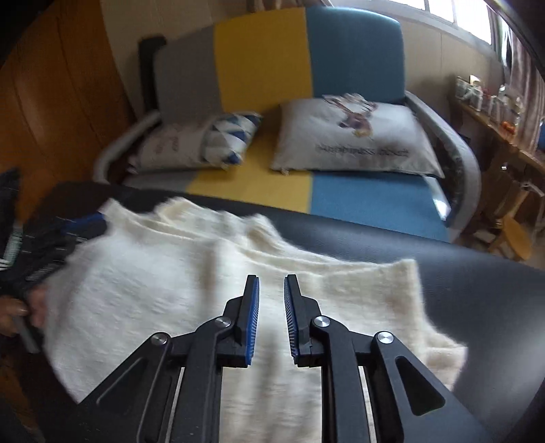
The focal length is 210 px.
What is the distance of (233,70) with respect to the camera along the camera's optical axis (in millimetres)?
660

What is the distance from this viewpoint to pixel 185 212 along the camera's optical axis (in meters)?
0.236

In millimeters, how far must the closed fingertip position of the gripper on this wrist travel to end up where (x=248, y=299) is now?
39

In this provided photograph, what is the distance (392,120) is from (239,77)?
0.595 m

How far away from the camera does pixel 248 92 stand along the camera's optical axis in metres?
0.717

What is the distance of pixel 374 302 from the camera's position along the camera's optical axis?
141 mm

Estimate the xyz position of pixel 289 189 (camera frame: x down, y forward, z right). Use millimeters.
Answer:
(-100, 549, 55)

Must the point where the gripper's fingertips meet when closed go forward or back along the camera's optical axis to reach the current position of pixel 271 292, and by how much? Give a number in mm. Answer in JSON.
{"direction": "forward", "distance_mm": 26}

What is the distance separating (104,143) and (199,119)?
2.763 feet

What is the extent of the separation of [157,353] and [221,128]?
0.705m

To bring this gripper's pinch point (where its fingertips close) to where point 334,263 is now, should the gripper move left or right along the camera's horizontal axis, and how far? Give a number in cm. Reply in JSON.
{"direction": "right", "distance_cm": 5.3}

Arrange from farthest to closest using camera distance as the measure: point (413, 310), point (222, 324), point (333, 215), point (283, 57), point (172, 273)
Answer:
point (283, 57) > point (333, 215) > point (172, 273) > point (413, 310) > point (222, 324)

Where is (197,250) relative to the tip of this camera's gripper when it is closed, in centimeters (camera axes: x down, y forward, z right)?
(-1.6, 5.3, -6.6)

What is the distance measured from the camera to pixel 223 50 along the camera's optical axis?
606mm

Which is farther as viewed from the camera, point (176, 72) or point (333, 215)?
point (176, 72)

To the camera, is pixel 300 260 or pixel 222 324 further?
pixel 300 260

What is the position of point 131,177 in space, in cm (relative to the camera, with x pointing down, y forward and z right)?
(-21.8, 75.7, -59.9)

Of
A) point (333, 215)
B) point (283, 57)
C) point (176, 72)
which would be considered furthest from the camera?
point (176, 72)

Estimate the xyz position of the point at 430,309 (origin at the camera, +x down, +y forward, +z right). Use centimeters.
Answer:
(7.4, 13.6, 14.7)

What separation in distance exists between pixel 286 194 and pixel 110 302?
46.4cm

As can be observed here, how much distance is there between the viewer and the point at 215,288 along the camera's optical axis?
15.1 cm

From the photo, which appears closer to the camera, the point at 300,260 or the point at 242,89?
the point at 300,260

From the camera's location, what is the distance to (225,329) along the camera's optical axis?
71mm

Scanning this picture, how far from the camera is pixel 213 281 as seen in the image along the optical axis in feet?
0.511

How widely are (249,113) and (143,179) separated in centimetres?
49.5

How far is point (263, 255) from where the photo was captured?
0.573 ft

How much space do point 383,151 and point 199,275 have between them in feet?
1.892
